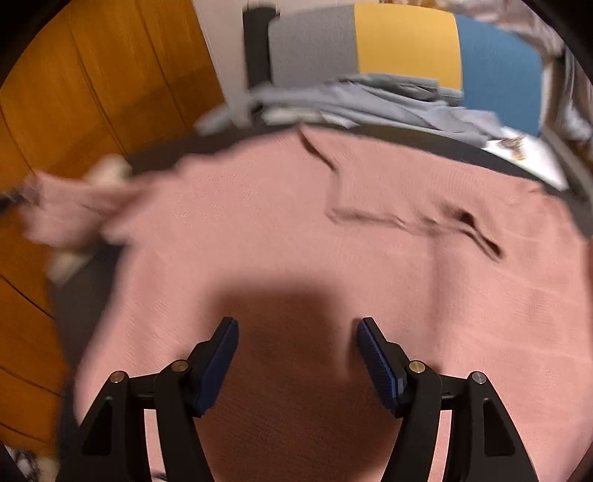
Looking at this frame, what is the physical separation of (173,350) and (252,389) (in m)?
0.06

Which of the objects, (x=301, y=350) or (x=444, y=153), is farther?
(x=444, y=153)

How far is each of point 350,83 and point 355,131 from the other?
17.77 inches

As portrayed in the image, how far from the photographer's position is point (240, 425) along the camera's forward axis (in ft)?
0.34

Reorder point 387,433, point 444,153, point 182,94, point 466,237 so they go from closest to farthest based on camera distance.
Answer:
point 387,433 → point 466,237 → point 444,153 → point 182,94

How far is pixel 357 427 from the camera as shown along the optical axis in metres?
0.09

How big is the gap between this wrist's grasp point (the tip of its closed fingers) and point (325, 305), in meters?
0.02

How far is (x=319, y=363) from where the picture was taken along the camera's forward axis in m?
0.12

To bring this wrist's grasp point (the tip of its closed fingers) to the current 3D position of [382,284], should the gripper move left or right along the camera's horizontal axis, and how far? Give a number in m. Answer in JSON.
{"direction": "right", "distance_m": 0.053}

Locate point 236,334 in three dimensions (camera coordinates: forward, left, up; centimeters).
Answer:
(11.5, 3.2, -4.1)

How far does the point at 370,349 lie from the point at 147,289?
18.0cm

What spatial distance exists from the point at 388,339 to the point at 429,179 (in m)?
0.14

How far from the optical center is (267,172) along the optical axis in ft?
0.74

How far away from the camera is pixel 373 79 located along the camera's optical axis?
0.54m

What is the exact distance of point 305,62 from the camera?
0.64 metres

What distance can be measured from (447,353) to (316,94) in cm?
75.2

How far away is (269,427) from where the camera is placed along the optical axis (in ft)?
0.33

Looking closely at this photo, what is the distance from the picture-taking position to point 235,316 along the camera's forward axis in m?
0.14

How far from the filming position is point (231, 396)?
11.4cm

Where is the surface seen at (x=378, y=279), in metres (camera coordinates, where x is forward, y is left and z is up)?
(0.137, -0.052, -0.013)

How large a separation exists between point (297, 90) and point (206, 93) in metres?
0.78

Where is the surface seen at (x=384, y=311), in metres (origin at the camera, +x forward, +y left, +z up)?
(0.125, -0.052, -0.031)

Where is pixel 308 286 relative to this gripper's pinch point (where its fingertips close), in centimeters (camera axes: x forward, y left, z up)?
(1.5, -0.7, 1.9)

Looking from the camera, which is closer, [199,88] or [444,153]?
[444,153]

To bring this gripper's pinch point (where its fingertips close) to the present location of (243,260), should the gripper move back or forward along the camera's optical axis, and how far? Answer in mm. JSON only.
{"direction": "forward", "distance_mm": 38}

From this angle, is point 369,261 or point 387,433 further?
point 369,261

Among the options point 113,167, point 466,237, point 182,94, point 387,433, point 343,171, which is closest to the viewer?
point 387,433
